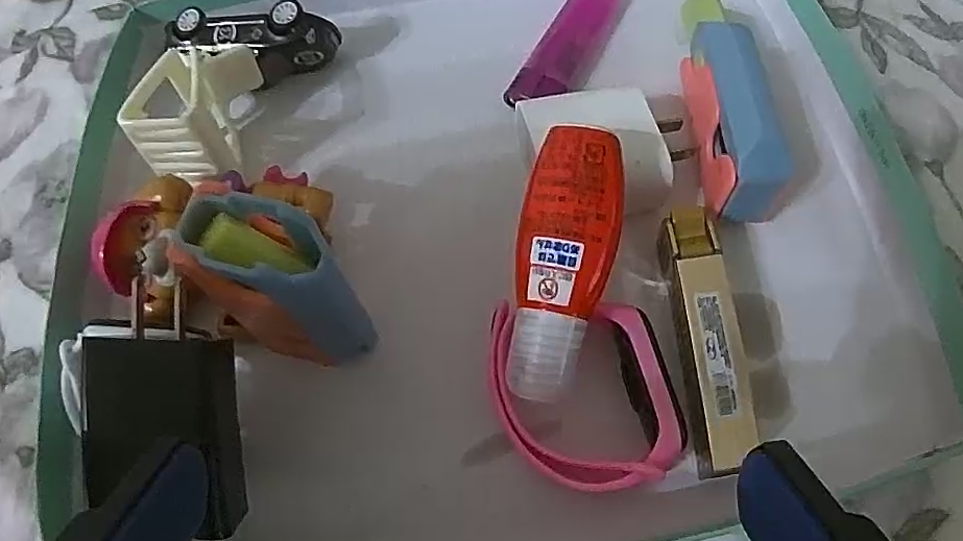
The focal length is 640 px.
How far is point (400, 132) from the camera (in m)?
0.237
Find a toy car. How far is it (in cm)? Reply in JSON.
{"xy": [289, 39], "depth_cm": 22.6}
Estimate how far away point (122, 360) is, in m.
0.145
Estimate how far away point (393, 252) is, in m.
0.215
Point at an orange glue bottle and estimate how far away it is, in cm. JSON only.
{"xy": [573, 194], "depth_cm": 17.1}
